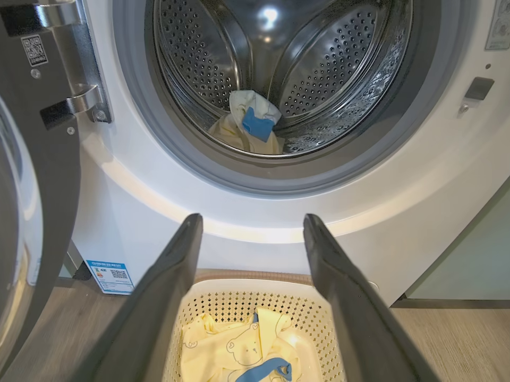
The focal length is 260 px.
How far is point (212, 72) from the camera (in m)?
0.604
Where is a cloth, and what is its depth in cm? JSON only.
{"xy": [241, 129], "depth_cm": 52.2}
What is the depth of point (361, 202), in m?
0.364
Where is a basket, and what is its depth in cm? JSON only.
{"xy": [227, 298], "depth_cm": 46.7}
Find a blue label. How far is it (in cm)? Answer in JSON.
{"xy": [109, 272], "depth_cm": 45.8}
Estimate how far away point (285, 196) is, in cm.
36.4
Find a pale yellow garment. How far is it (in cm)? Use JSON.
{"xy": [225, 348], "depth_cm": 44.3}
